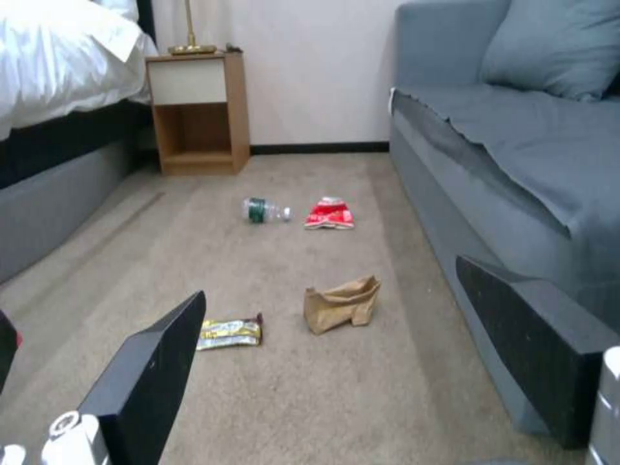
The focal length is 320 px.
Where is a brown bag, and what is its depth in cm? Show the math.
Pixel: (328, 309)
Edge pixels: (303, 313), (375, 299)
Size in pixels = √((375 − 303)² + (313 − 299)²) = 73 px
Actual size ≈ 16.4 cm
Depth = focal length × actual size / size in pixels = 320 × 16.4 / 73 = 71.9 cm
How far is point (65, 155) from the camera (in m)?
1.121
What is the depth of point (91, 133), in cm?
125.0
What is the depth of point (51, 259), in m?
0.990
